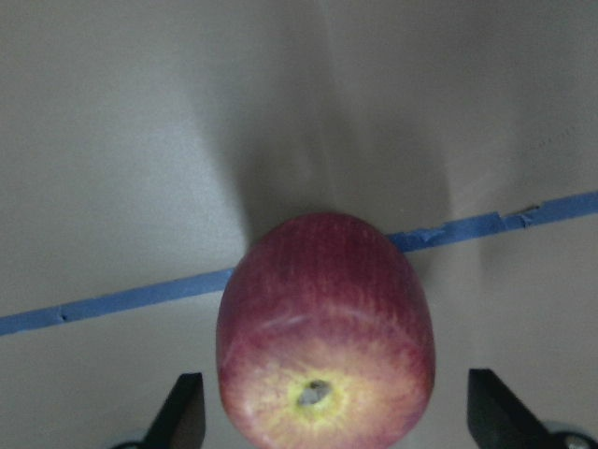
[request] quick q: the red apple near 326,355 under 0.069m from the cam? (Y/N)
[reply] N
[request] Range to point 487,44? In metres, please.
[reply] Maybe 0.139m.
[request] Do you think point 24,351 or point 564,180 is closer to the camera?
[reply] That's point 564,180.
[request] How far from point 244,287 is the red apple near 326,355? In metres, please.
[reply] approx 0.033m
